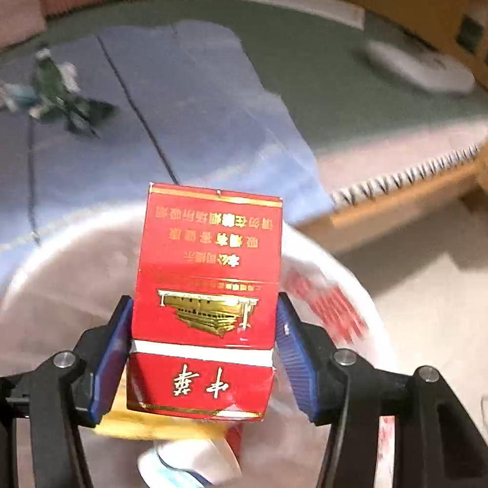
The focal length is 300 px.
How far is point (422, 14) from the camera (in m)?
0.69
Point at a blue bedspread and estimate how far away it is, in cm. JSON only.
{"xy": [4, 179], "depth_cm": 32.6}
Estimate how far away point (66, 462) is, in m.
0.04
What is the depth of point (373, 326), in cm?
17.9
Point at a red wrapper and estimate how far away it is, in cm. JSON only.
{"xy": [206, 291], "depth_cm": 10.6}
